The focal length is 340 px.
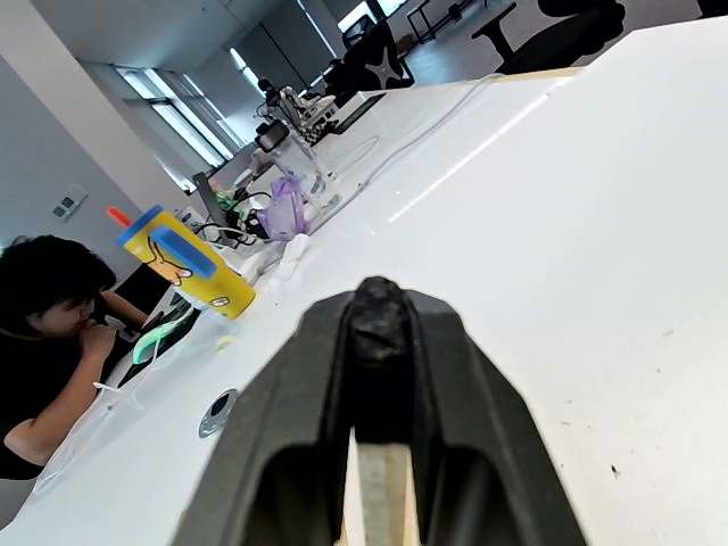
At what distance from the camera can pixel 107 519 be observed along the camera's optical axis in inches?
15.09

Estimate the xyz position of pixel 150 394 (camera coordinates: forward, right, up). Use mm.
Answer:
(593, -374, -178)

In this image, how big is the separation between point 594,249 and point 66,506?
712 mm

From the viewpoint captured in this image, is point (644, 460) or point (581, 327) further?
point (581, 327)

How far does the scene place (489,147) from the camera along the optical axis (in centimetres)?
43.2

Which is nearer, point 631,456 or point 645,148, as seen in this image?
point 631,456

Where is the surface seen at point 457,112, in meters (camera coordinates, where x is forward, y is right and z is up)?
(0.611, 0.157, 0.315)

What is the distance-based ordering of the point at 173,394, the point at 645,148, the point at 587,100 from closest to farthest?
1. the point at 645,148
2. the point at 587,100
3. the point at 173,394

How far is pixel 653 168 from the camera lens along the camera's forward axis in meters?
0.238

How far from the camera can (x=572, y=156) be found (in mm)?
309

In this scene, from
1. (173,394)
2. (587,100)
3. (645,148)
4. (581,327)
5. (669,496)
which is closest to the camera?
(669,496)

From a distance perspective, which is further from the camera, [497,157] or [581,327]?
[497,157]

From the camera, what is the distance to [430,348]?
69 millimetres

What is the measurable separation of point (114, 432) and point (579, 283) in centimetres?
70.1

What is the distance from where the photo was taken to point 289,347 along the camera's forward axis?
72mm

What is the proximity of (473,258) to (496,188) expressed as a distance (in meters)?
0.105

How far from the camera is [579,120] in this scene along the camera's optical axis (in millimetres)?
341

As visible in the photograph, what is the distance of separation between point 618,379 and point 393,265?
0.793 feet

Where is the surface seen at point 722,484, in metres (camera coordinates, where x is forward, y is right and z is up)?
(0.117, 0.124, -0.068)

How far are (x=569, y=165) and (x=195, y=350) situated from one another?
61.3 centimetres

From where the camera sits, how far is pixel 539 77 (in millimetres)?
486

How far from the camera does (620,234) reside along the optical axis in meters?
0.217
